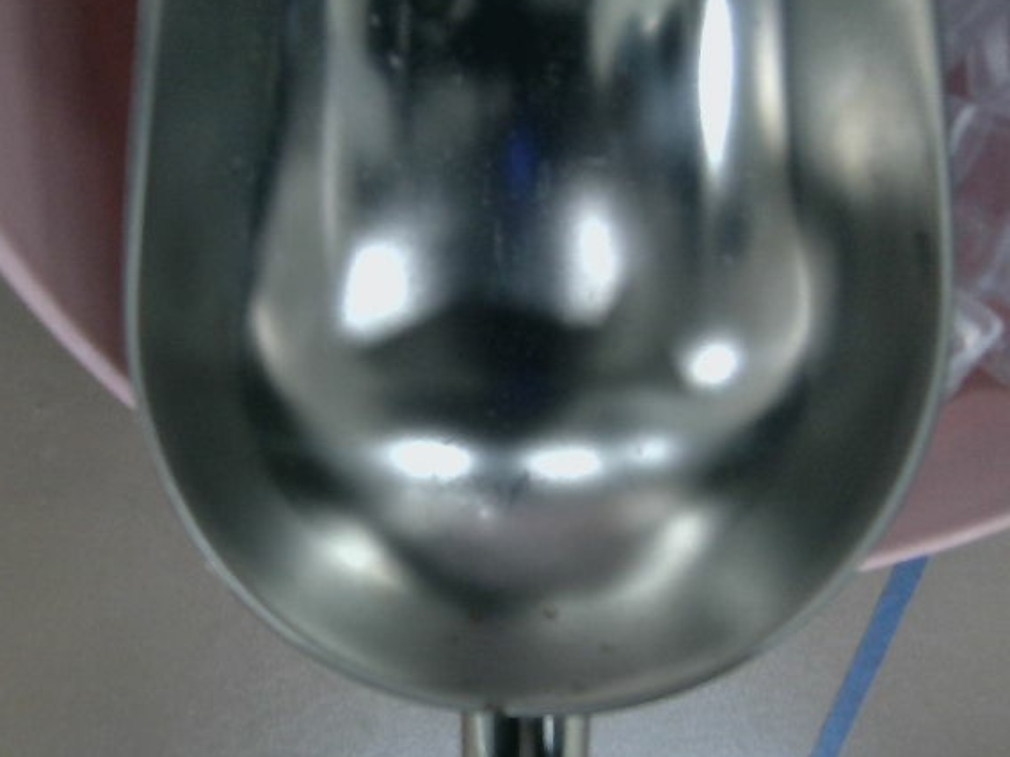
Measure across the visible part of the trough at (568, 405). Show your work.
Real size ≈ 10.0 cm
Edges: (146, 405), (936, 405)
Size in pixels = 936 - 146 = 790 px
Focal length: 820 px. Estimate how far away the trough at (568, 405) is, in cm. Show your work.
Depth = focal length * real size / size in pixels = 820 * 10.0 / 790 = 10.4 cm
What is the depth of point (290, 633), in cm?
10.6
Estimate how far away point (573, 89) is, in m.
0.091
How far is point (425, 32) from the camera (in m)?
0.091
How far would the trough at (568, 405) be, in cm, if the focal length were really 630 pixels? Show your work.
Depth = focal length * real size / size in pixels = 630 * 10.0 / 790 = 8.0 cm
